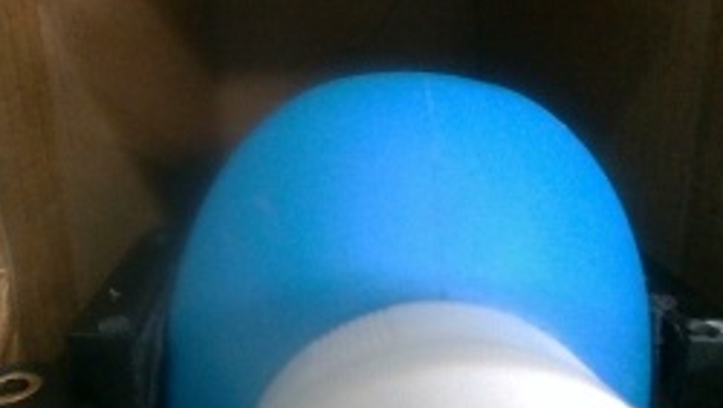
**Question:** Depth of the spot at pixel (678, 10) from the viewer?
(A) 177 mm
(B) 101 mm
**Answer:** B

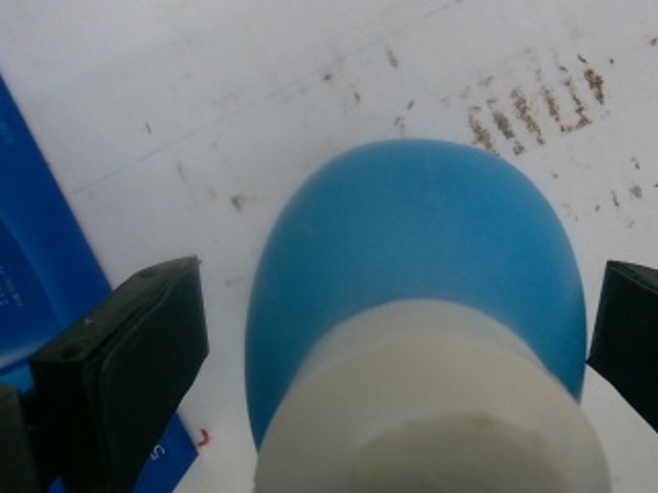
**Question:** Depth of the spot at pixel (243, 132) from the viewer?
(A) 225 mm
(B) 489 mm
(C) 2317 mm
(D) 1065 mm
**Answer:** A

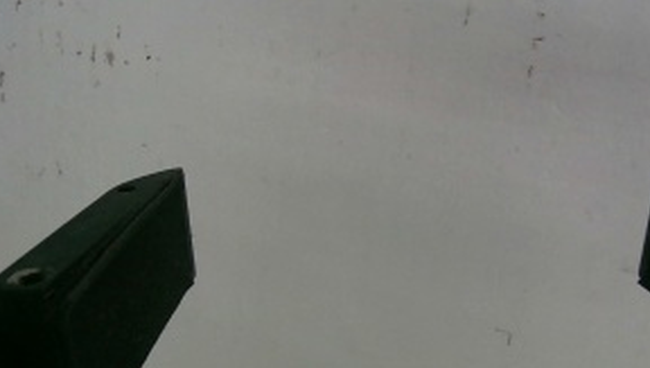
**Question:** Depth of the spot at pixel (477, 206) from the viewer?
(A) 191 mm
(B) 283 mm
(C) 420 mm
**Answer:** A

